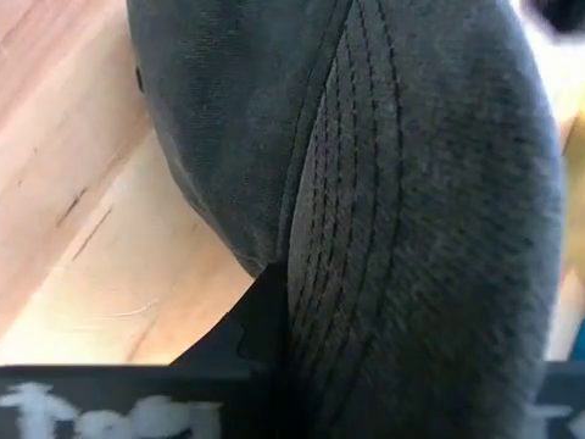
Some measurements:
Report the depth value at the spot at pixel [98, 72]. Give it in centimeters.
It's roughly 16 cm from the lens.
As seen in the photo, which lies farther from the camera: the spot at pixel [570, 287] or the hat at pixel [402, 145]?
The spot at pixel [570, 287] is the farther one.
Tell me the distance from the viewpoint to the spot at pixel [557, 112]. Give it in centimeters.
Roughly 33 cm.
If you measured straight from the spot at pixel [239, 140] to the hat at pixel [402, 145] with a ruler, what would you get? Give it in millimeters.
Straight line: 67 mm.
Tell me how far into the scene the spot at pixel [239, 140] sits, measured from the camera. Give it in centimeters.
12 cm, roughly.
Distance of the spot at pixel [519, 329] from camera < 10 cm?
yes
